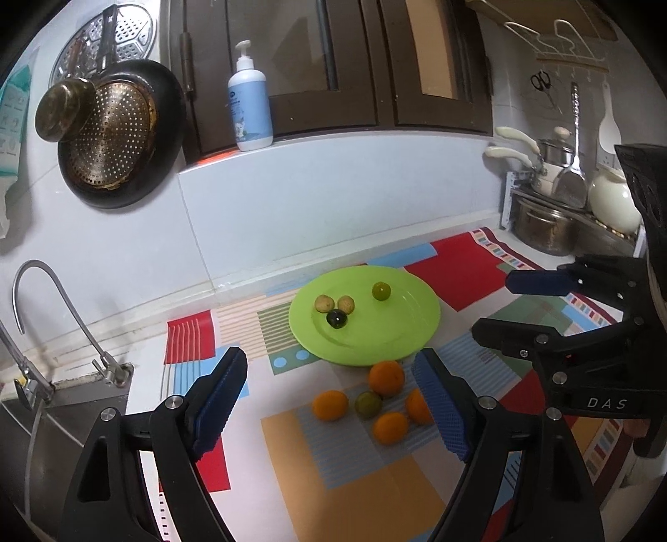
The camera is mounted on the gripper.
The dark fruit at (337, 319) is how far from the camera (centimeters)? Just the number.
34.5
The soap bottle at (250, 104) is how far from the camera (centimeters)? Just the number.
29.5
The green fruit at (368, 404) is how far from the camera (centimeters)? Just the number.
23.4
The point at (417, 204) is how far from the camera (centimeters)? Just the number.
48.2
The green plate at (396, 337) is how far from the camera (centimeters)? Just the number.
32.5
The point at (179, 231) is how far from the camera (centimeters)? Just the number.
34.3
